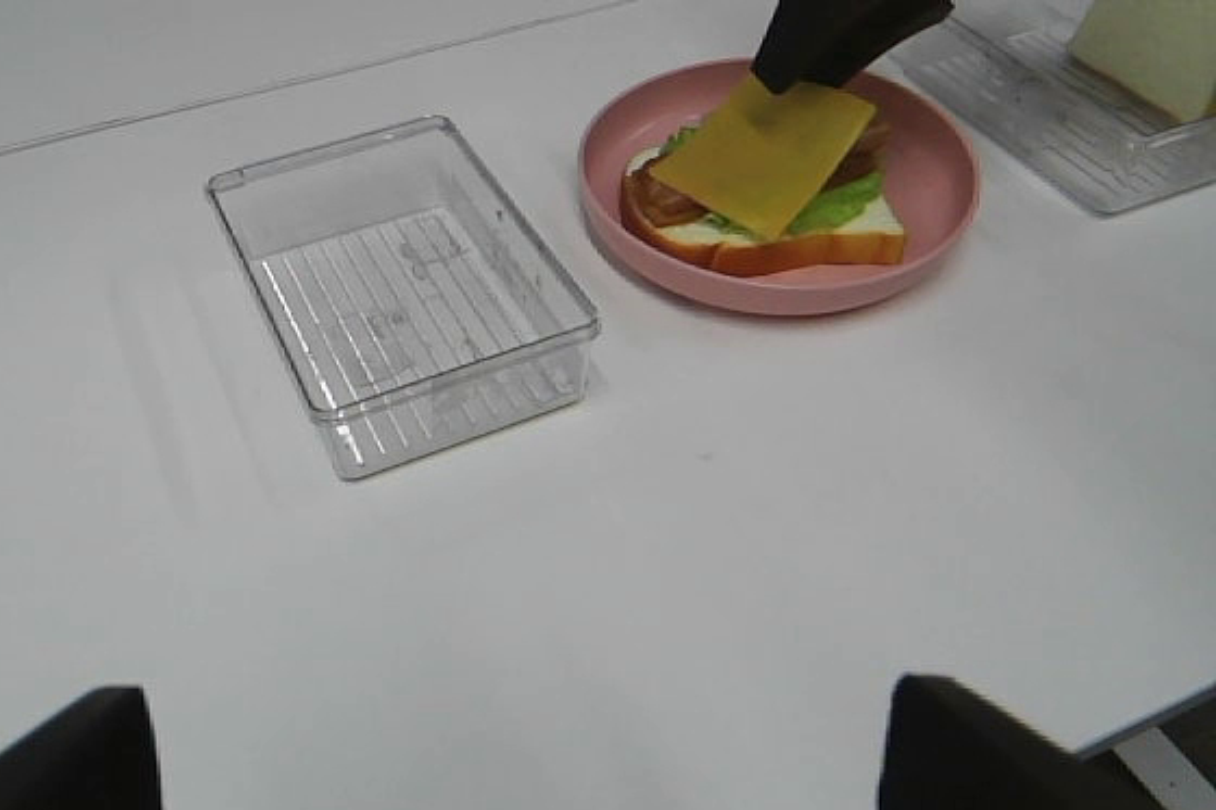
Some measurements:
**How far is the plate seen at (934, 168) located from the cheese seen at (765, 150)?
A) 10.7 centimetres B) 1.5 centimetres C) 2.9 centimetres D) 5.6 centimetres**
A

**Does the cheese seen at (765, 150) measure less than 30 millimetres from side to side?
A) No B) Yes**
A

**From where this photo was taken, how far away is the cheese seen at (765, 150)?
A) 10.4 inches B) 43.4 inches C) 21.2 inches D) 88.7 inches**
C

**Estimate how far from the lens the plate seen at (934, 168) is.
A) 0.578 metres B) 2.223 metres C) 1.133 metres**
A

